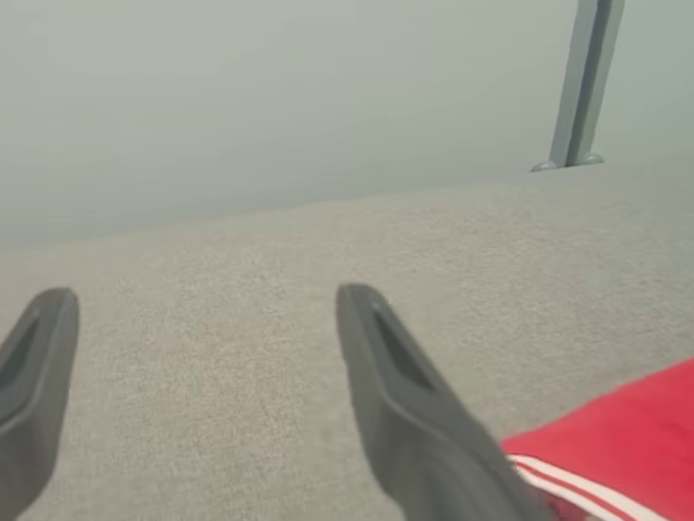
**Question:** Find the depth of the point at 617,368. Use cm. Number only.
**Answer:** 31.1

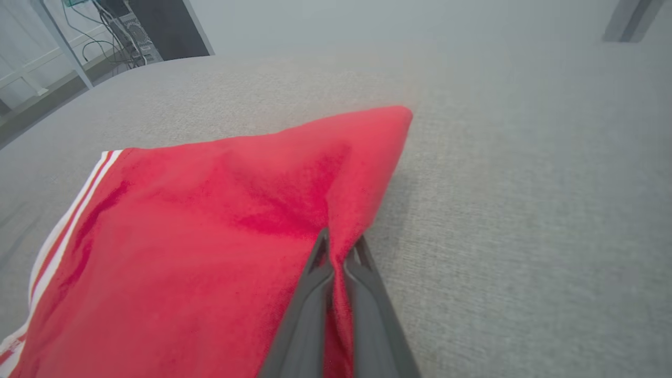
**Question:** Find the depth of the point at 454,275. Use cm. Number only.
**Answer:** 11.8

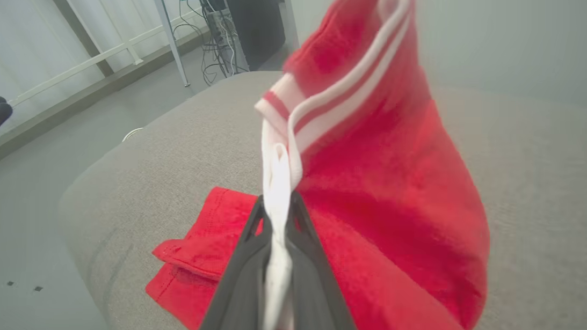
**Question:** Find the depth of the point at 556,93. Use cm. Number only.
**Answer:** 53.4

